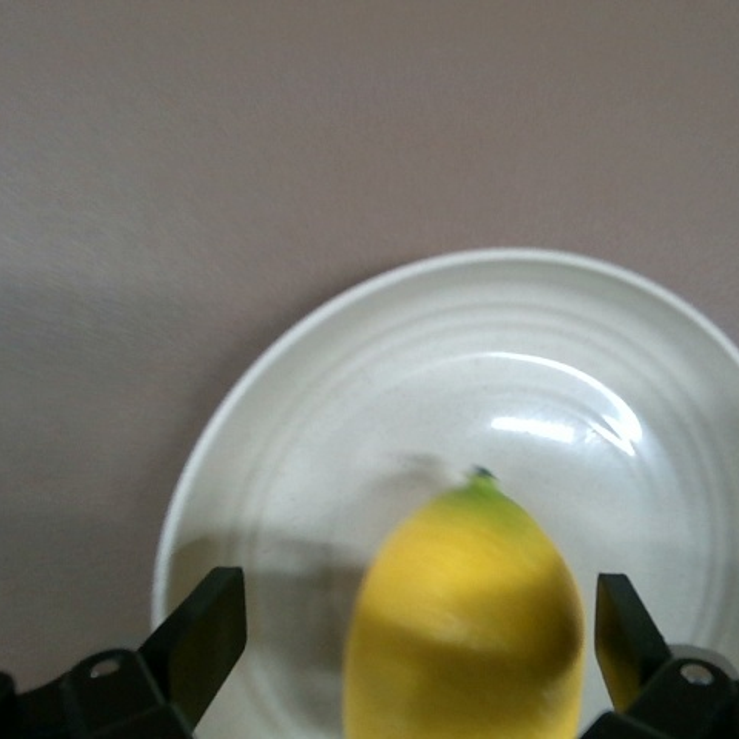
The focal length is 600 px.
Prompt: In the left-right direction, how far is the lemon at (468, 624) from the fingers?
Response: right by 13 millimeters

